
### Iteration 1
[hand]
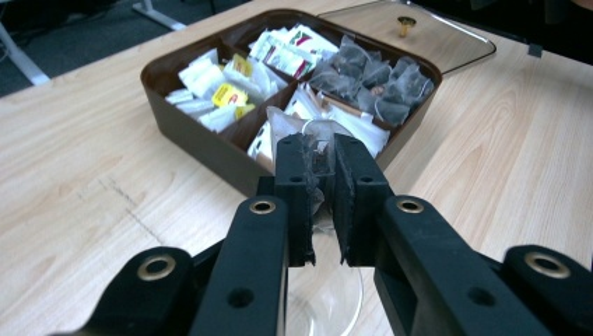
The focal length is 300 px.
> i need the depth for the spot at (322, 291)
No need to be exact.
0.24 m
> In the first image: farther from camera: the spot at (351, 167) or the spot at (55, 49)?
the spot at (55, 49)
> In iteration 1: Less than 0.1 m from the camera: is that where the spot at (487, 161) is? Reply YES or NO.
NO

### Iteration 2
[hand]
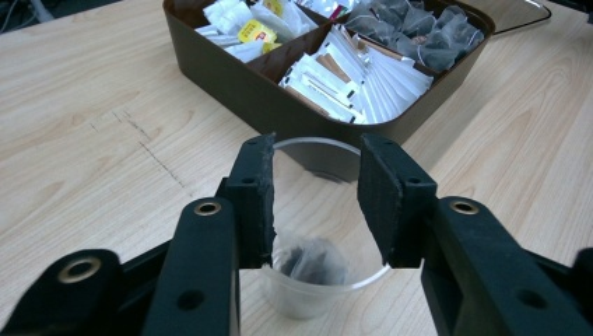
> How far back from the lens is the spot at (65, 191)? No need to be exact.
0.22 m
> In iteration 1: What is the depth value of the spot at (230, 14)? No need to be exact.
0.55 m
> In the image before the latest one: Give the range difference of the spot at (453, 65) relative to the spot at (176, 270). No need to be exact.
0.42 m
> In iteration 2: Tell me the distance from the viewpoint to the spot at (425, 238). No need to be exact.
0.08 m
